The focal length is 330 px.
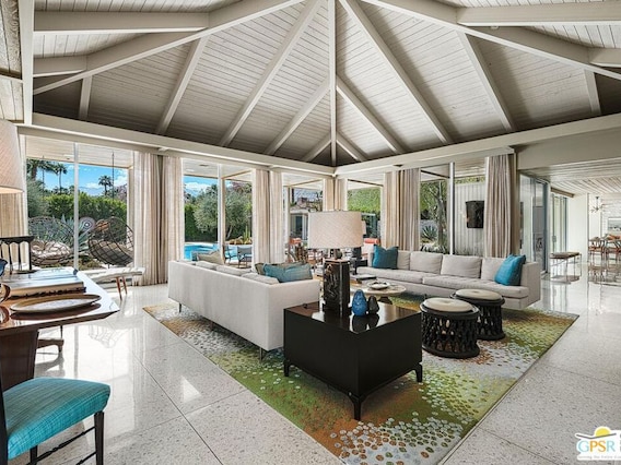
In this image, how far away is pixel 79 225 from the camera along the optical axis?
630cm

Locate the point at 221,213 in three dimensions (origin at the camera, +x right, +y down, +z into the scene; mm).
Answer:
(-2123, -461, 8091)

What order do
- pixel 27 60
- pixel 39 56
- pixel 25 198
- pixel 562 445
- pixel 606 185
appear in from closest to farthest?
pixel 562 445 → pixel 27 60 → pixel 39 56 → pixel 25 198 → pixel 606 185

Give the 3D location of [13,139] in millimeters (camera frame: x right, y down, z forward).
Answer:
(-1371, -433, 1608)

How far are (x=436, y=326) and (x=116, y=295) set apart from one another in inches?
211

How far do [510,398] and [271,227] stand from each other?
7.11 metres

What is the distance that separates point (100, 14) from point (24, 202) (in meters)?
3.35

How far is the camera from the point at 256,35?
5.22 meters

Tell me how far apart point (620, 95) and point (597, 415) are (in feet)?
17.8

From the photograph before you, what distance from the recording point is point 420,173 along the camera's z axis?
8.30 meters

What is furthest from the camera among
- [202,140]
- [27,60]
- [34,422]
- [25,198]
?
[202,140]

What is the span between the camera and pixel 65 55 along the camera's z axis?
4735mm

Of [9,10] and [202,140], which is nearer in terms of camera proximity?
[9,10]

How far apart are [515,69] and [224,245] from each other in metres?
6.83

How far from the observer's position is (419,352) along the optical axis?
8.42ft

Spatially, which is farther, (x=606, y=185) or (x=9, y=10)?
(x=606, y=185)

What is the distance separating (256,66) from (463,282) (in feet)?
16.4

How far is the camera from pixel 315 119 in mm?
7944

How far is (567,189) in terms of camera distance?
10.2m

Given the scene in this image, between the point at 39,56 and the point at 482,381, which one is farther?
the point at 39,56

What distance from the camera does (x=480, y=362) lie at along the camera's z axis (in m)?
2.91

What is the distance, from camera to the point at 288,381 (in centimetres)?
263

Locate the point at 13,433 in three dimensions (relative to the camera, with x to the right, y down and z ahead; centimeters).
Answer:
(-109, 74, 127)
